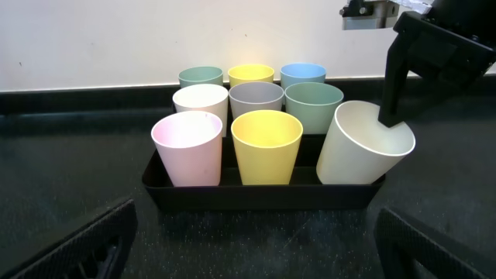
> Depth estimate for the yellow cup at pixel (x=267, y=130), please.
Approx. 30 cm
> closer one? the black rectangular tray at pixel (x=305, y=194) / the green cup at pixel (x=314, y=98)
The black rectangular tray
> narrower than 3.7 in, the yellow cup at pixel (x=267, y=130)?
Yes
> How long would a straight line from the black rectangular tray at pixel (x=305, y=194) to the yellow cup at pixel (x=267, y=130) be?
Approx. 9 cm
